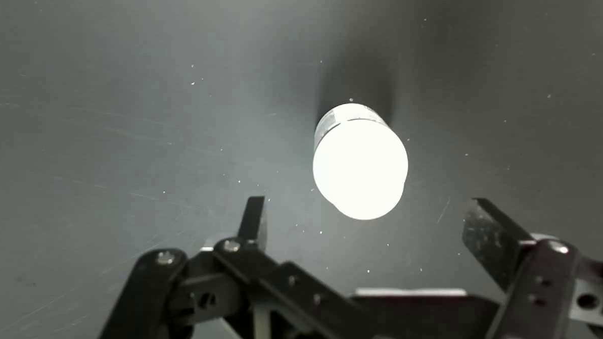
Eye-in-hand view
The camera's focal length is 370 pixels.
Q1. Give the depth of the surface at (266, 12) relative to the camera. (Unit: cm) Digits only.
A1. 26.3

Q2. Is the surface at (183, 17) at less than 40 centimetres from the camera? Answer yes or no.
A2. yes

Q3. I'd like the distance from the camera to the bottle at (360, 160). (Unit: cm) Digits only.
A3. 20.9

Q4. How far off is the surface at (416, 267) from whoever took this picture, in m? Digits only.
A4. 0.329

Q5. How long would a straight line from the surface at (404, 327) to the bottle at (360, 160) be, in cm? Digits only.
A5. 13.1

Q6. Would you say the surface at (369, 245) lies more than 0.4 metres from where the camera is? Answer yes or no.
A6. no

